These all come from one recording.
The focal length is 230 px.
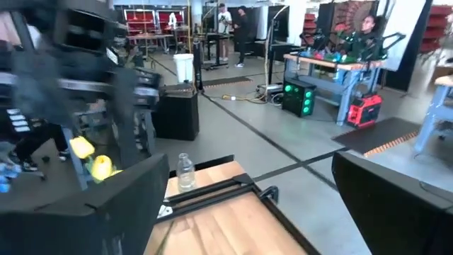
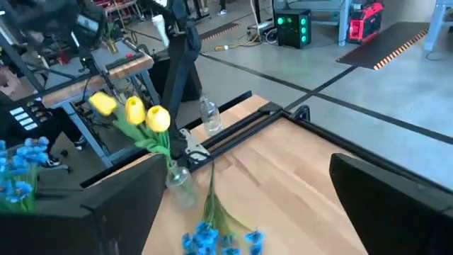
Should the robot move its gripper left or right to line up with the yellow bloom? left
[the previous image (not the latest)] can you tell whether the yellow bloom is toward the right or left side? left
